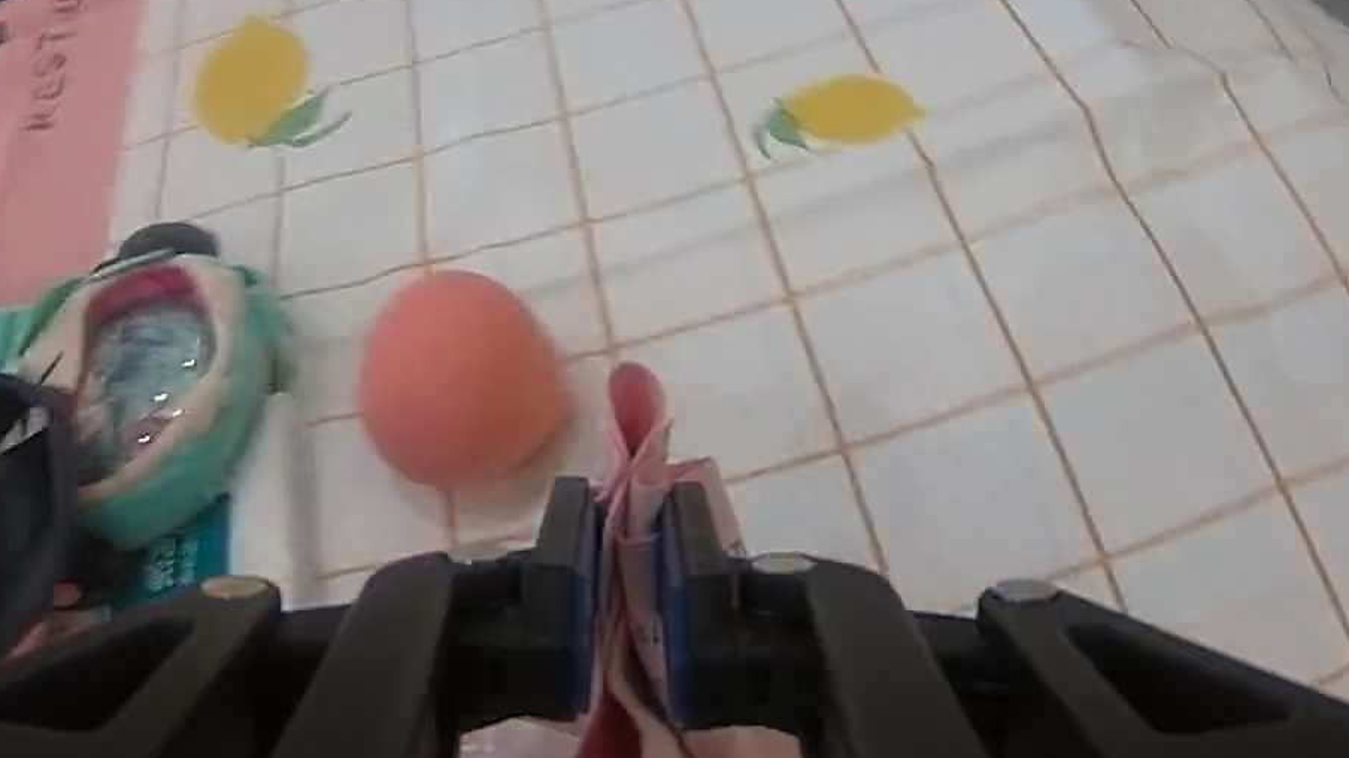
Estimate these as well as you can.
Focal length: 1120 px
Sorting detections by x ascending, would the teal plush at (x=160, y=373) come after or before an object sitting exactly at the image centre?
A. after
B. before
B
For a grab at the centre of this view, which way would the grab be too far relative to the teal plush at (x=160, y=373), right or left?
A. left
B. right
B
